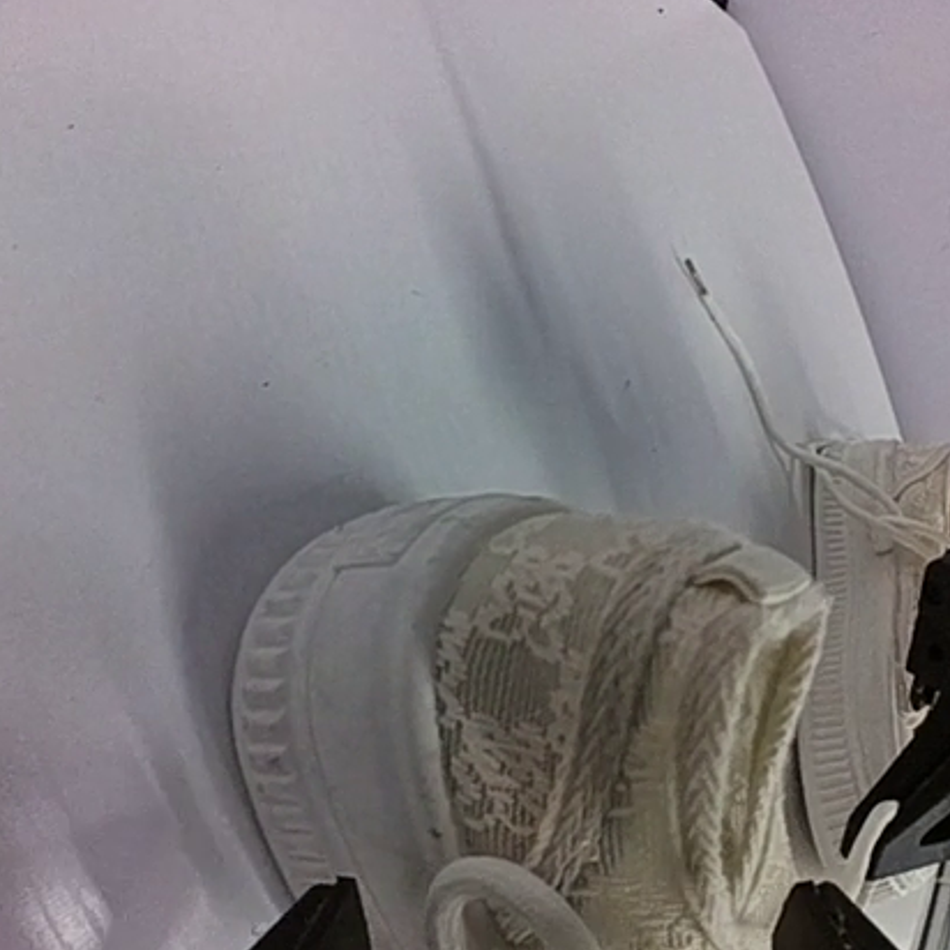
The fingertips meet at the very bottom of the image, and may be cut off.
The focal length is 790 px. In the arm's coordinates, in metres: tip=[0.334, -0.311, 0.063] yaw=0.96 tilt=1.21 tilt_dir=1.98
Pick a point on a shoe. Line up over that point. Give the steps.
Shoe: at (517, 713)
Where the gripper would land: (563, 917)
Error right in the image ~ -0.011 m
Error up in the image ~ 0.026 m
Image right, in the arm's axes = (cos(yaw), sin(yaw)) = (cos(0.96), sin(0.96)) = (0.574, 0.819)
Image up, in the arm's axes = (-sin(yaw), cos(yaw)) = (-0.819, 0.574)
Move = error right * image right + error up * image up = -0.011 * (0.574, 0.819) + 0.026 * (-0.819, 0.574) = (-0.028, 0.006) m
New position = tip + move = (0.334, -0.311) + (-0.028, 0.006) = (0.306, -0.305) m
Length of the move = sqrt((-0.028)**2 + 0.006**2) = 0.029 m
Lined up already (within 0.02 m)? 0.029 >= 0.02, so no
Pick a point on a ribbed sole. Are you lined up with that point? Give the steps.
Ribbed sole: at (333, 690)
Where the gripper would land: (563, 917)
Error right in the image ~ -0.022 m
Error up in the image ~ 0.030 m
Image right, in the arm's axes = (cos(yaw), sin(yaw)) = (cos(0.96), sin(0.96)) = (0.574, 0.819)
Image up, in the arm's axes = (-sin(yaw), cos(yaw)) = (-0.819, 0.574)
Move = error right * image right + error up * image up = -0.022 * (0.574, 0.819) + 0.030 * (-0.819, 0.574) = (-0.037, -0.001) m
New position = tip + move = (0.334, -0.311) + (-0.037, -0.001) = (0.297, -0.312) m
Length of the move = sqrt((-0.037)**2 + (-0.001)**2) = 0.037 m
Lined up (within 0.02 m)? 0.037 >= 0.02, so no
